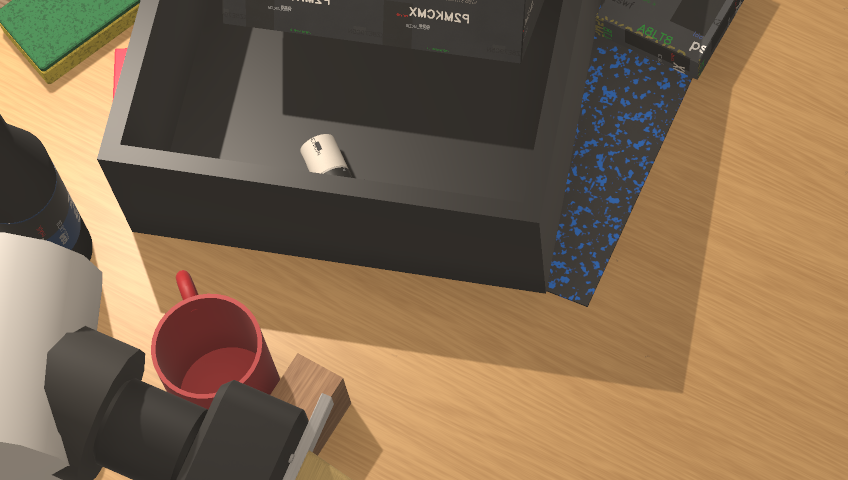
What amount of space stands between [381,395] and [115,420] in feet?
1.340

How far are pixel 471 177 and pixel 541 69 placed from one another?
0.325 ft

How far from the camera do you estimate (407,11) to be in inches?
62.84

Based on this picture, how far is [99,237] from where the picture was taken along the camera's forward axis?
66.02 inches

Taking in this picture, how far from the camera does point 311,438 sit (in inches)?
48.59

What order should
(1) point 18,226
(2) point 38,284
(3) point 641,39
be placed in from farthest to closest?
(3) point 641,39 → (1) point 18,226 → (2) point 38,284

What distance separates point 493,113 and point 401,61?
0.264ft

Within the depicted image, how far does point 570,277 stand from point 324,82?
0.237 meters

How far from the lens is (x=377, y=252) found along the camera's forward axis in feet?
5.321

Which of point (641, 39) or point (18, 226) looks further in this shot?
point (641, 39)

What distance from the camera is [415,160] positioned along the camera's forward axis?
5.503 feet

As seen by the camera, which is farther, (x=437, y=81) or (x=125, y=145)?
(x=437, y=81)

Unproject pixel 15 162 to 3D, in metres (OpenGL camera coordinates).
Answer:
(-0.264, 0.050, -1.517)

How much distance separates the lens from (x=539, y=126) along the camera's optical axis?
155.0 cm

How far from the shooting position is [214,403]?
123.0 cm

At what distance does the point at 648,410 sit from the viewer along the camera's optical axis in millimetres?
1590

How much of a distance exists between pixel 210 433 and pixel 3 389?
109 millimetres

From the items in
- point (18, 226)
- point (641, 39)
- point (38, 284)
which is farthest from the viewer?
point (641, 39)

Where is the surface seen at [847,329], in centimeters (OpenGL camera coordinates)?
(28.9, -6.1, -160.2)

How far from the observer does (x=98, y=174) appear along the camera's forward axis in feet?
5.569

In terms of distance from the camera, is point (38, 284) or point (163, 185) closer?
point (38, 284)

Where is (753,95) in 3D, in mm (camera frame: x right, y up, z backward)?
(236, 103, -1679)

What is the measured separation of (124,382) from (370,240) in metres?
0.389
